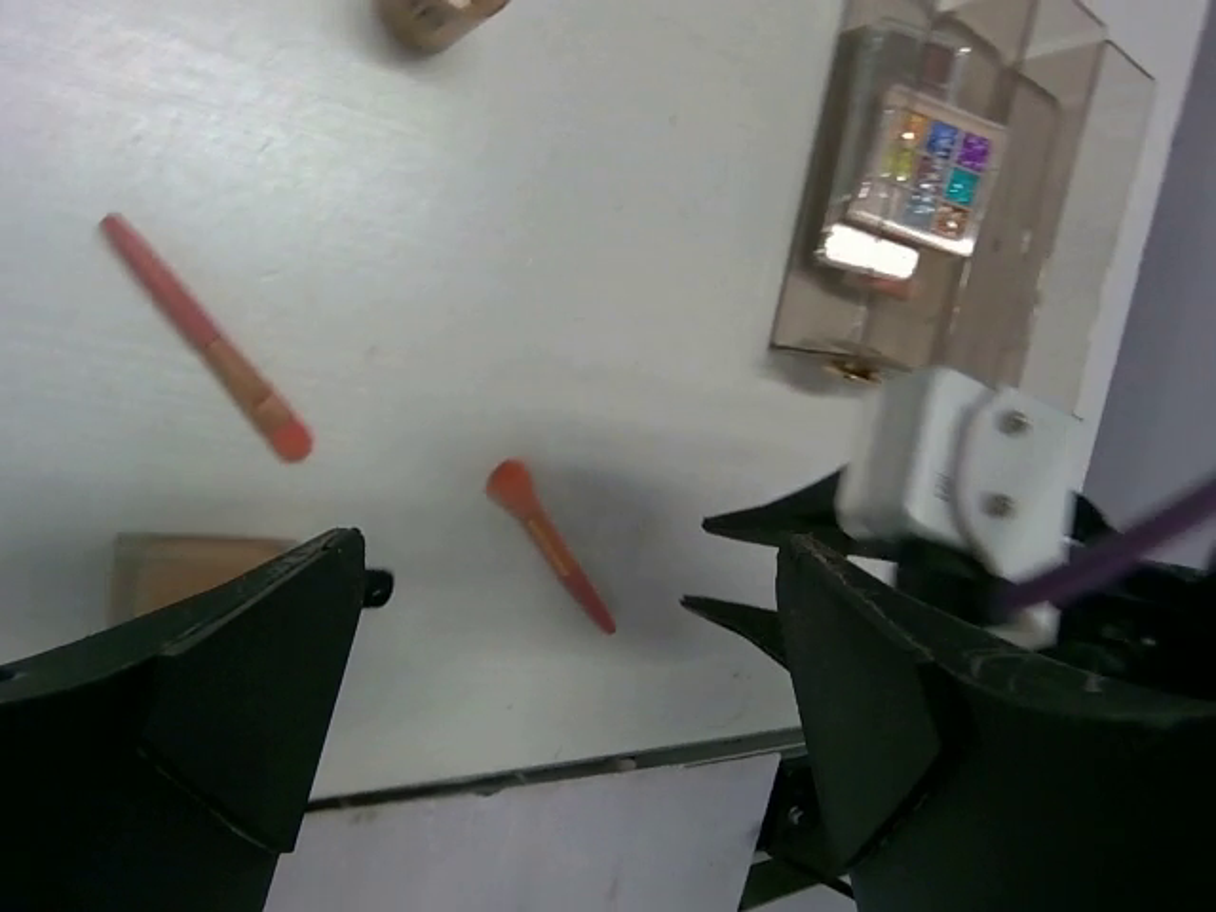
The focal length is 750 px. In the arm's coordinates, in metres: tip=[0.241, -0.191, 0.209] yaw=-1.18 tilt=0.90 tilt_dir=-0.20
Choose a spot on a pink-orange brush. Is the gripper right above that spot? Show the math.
Pink-orange brush: pixel (255, 398)
Spot straight below the gripper: (316, 435)
Error right in the picture ≈ -0.023 m
Error up in the picture ≈ 0.017 m
Picture right, in the arm's axes = (cos(yaw), sin(yaw)) = (cos(-1.18), sin(-1.18)) = (0.381, -0.925)
Picture up, in the arm's axes = (-sin(yaw), cos(yaw)) = (0.925, 0.381)
Move = error right * picture right + error up * picture up = -0.023 * (0.381, -0.925) + 0.017 * (0.925, 0.381) = (0.007, 0.028) m
Target = tip + move = (0.241, -0.191) + (0.007, 0.028) = (0.248, -0.163) m
Length of the move = sqrt(0.007^2 + 0.028^2) = 0.029 m
Lined up (within 0.02 m)? 0.029 >= 0.02, so no
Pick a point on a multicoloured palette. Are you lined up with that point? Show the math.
Multicoloured palette: pixel (926, 189)
Spot straight below the gripper: (316, 435)
Error right in the picture ≈ 0.306 m
Error up in the picture ≈ 0.118 m
Picture right, in the arm's axes = (cos(yaw), sin(yaw)) = (cos(-1.18), sin(-1.18)) = (0.381, -0.925)
Picture up, in the arm's axes = (-sin(yaw), cos(yaw)) = (0.925, 0.381)
Move = error right * picture right + error up * picture up = 0.306 * (0.381, -0.925) + 0.118 * (0.925, 0.381) = (0.226, -0.238) m
Target = tip + move = (0.241, -0.191) + (0.226, -0.238) = (0.467, -0.429) m
Length of the move = sqrt(0.226^2 + (-0.238)^2) = 0.328 m
Lined up (within 0.02 m)? 0.328 >= 0.02, so no
